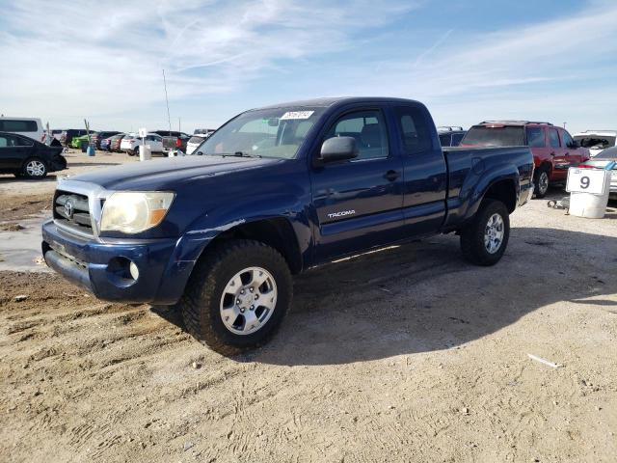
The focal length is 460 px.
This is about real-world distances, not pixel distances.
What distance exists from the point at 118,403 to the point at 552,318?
3539 mm

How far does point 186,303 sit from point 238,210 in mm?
727

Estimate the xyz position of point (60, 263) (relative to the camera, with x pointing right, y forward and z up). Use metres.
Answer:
(-1.81, 3.38, -0.24)

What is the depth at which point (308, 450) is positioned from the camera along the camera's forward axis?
2402 millimetres

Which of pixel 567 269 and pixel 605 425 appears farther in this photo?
pixel 567 269

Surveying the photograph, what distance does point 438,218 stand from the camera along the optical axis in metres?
4.88

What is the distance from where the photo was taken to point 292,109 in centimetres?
425

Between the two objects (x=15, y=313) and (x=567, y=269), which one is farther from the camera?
(x=567, y=269)

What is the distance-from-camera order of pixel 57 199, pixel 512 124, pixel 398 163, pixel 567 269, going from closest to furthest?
pixel 57 199 < pixel 398 163 < pixel 567 269 < pixel 512 124

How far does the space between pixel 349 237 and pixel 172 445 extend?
2149 millimetres

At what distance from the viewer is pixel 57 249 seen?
346cm

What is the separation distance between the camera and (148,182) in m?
3.06

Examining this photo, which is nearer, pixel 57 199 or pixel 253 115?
pixel 57 199

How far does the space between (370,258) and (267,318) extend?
272 cm

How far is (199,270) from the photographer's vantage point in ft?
10.3

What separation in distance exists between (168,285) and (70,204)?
1078 mm

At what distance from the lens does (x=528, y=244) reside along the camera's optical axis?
6836 mm

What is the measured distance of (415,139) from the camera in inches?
183

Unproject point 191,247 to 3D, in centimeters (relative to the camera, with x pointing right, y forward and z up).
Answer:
(-76, 301, -10)

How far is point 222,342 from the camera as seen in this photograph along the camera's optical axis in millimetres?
3250

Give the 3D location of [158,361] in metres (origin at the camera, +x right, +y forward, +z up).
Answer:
(-1.06, 3.27, -0.91)

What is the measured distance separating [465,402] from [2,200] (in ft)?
35.3

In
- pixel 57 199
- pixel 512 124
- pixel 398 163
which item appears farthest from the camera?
pixel 512 124
